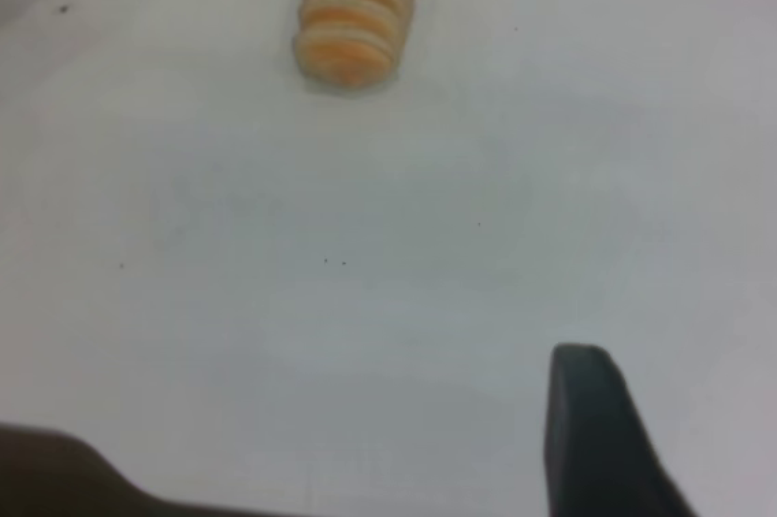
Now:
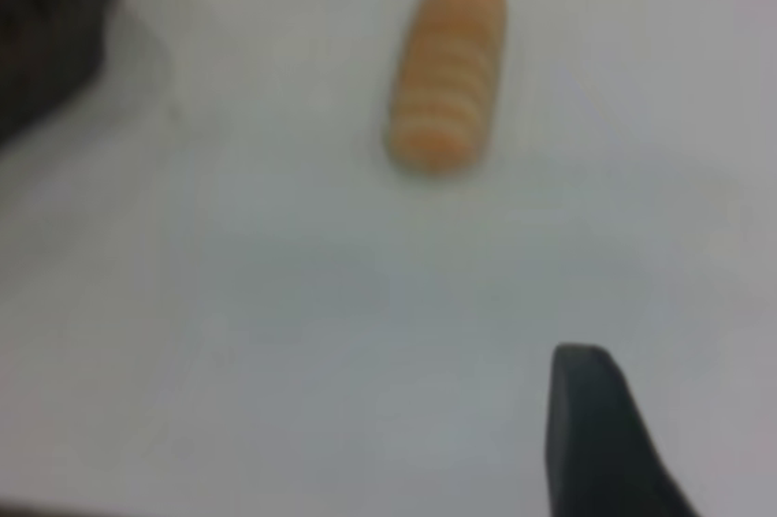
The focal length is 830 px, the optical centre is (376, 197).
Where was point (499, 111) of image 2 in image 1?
[416, 28]
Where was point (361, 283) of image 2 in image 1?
[266, 201]
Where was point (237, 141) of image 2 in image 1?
[135, 46]
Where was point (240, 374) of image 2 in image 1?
[133, 291]
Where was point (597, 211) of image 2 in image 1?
[510, 134]
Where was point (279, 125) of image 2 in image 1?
[182, 30]
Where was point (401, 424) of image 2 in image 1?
[302, 344]
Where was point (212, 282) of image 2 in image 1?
[105, 195]
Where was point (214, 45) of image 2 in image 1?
out of view
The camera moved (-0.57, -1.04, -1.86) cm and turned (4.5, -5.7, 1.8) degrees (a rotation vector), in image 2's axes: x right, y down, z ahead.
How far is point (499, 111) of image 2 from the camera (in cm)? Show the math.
Match in image 1: (416, 28)
Lens distortion: small
Corrected for the turn = (416, 28) rotated by (-4.5, 5.7, -1.8) degrees = (494, 91)
Parallax in y = 91 - 111 = -20 px
Pixels from centre = 91 - 197 = -106 px
Depth = (focal length * move down - pixels from centre * move ahead) / parallax = (830 * (-1.04) - (-106) * (-1.86)) / (-20) = (-863.2 - 197.16) / (-20) = -1060.36 / (-20) = 53.0 cm
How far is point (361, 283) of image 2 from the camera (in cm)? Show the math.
Match in image 1: (266, 201)
Lens distortion: small
Corrected for the turn = (266, 201) rotated by (-4.5, 5.7, -1.8) degrees = (350, 268)
Parallax in y = 268 - 283 = -15 px
Pixels from centre = 268 - 197 = 71 px
Depth = (focal length * move down - pixels from centre * move ahead) / parallax = (830 * (-1.04) - 71 * (-1.86)) / (-15) = (-863.2 - (-132.06)) / (-15) = -731.14 / (-15) = 48.7 cm
